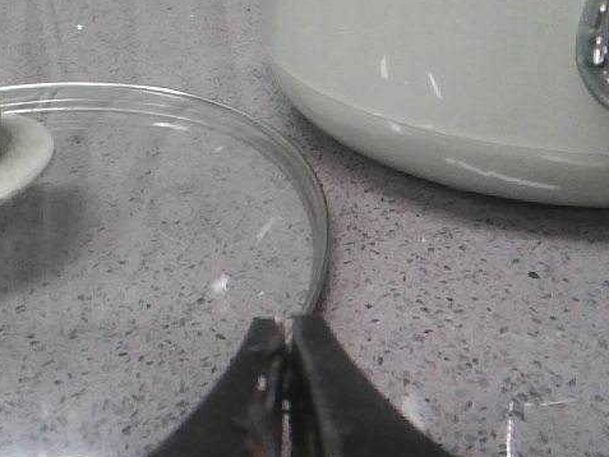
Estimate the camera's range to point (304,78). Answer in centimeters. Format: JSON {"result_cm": 23}
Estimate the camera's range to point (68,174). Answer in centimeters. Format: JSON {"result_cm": 26}
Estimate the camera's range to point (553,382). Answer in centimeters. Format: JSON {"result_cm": 17}
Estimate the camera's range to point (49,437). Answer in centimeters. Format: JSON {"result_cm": 16}
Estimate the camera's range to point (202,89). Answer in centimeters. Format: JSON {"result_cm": 33}
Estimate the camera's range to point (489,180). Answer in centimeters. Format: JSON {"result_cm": 21}
